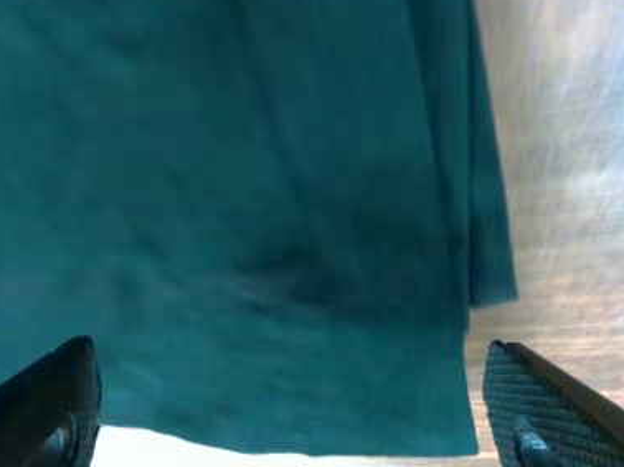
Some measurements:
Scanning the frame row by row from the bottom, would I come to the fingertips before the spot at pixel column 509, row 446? no
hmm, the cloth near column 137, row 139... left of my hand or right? left
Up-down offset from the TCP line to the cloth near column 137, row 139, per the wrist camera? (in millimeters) 25 mm up
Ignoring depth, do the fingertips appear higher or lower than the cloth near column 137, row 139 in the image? lower
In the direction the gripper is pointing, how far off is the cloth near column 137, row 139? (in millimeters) 44 mm
